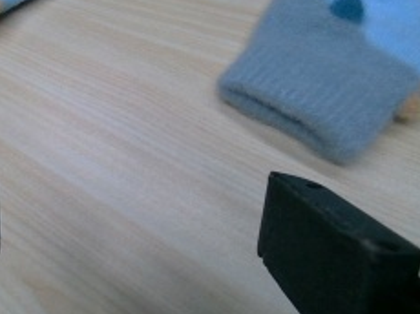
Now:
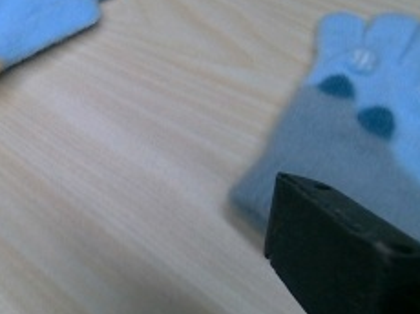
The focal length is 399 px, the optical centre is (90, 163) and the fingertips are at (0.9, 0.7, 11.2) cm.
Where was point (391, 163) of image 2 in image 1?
[363, 41]
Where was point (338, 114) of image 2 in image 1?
[312, 8]
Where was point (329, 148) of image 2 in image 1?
[306, 38]
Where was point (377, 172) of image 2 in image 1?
[350, 50]
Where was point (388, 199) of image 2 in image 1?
[361, 69]
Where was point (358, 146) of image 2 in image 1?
[332, 33]
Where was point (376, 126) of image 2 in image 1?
[347, 12]
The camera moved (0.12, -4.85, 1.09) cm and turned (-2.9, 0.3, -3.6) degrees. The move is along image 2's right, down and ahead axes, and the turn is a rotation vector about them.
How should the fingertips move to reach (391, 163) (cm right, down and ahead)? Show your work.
Same point in image 1: (363, 41)
Lens distortion: small
Without the rotation = (363, 41) rotated by (2.9, -0.3, 3.6) degrees = (372, 37)
Shift in y = 37 - 163 = -126 px
Pixels from centre = 37 - 163 = -126 px
Depth = (focal length * move down - pixels from centre * move ahead) / shift = (399 * (-4.85) - (-126) * 1.09) / (-126) = (-1935.15 - (-137.34)) / (-126) = -1797.81 / (-126) = 14.3 cm
Right of the camera = (x - centre x) * depth / focal length = (391 - 90) * 14.3 / 399 = 10.8 cm
Down from the camera = (y - centre y) * depth / focal length = (163 - 163) * 14.3 / 399 = 0.0 cm
From the fingertips = (right, down, depth) - fingertips = (10.8, 0.0, 14.3) - (0.9, 0.7, 11.2) = (9.9, -0.7, 3.1) cm
If I closed now, would that point be between the fingertips? no
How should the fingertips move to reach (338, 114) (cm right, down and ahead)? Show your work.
Same point in image 1: (312, 8)
Lens distortion: small
Without the rotation = (312, 8) rotated by (2.9, -0.3, 3.6) degrees = (324, -1)
Shift in y = -1 - 114 = -115 px
Pixels from centre = -1 - 163 = -164 px
Depth = (focal length * move down - pixels from centre * move ahead) / shift = (399 * (-4.85) - (-164) * 1.09) / (-115) = (-1935.15 - (-178.76)) / (-115) = -1756.39 / (-115) = 15.3 cm
Right of the camera = (x - centre x) * depth / focal length = (338 - 90) * 15.3 / 399 = 9.5 cm
Down from the camera = (y - centre y) * depth / focal length = (114 - 163) * 15.3 / 399 = -1.9 cm
From the fingertips = (right, down, depth) - fingertips = (9.5, -1.9, 15.3) - (0.9, 0.7, 11.2) = (8.6, -2.6, 4.1) cm
If I closed now, would that point be between the fingertips? no
